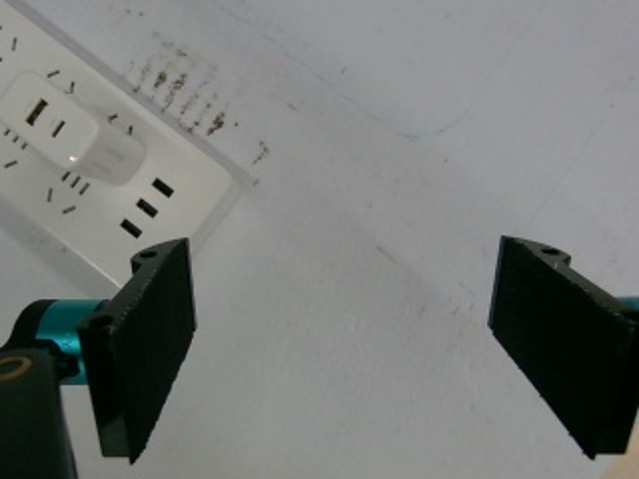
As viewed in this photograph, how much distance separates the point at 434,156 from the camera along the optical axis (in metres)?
0.268

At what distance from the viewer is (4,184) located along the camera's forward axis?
22.8 cm

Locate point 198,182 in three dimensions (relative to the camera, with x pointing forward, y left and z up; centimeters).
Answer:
(23.2, 6.6, 3.1)

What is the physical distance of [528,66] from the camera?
274 millimetres

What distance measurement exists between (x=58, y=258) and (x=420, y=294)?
0.219 m

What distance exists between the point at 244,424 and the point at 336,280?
0.101m

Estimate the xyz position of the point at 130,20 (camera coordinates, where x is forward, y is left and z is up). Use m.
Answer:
(0.264, 0.118, 0.137)

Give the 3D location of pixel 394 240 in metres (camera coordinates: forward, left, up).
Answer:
(0.264, -0.045, -0.001)

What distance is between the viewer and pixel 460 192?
26.7 cm

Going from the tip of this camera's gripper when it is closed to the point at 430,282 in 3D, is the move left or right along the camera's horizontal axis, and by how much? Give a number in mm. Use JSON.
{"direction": "right", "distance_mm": 63}

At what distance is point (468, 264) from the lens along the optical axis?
0.265 m

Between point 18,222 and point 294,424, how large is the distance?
206 millimetres

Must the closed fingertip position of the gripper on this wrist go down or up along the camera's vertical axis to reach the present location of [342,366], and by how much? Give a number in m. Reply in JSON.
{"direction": "down", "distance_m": 0.069}

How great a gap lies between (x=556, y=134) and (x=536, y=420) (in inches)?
6.77

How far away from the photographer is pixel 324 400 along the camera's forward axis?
0.841 feet

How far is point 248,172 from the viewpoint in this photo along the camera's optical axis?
0.861ft

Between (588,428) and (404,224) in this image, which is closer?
(588,428)

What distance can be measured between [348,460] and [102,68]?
0.920ft

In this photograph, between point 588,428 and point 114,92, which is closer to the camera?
point 588,428

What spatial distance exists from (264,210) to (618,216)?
0.214m

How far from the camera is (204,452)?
252 millimetres

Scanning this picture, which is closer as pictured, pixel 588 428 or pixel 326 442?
pixel 588 428

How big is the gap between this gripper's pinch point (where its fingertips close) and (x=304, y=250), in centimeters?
14.9

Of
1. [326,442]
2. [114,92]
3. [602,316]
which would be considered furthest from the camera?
[326,442]

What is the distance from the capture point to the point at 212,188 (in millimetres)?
233

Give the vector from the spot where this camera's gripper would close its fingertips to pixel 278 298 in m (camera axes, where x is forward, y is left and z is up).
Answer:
(0.146, 0.028, -0.029)

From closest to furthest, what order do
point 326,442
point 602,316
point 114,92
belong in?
point 602,316 → point 114,92 → point 326,442
